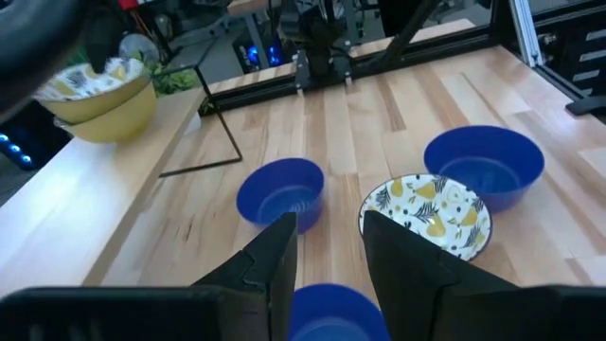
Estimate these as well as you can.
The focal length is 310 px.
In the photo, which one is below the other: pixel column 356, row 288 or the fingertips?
Pixel column 356, row 288.
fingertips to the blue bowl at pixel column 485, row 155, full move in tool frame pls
Right 22.5cm / down 5.9cm / forward 28.9cm.
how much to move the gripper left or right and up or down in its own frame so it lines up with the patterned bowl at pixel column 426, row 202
Right 12.7cm / down 9.4cm.
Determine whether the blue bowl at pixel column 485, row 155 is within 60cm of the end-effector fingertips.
Yes.
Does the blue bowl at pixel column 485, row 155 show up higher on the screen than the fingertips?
Yes.
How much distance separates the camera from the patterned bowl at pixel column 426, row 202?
34.8cm.
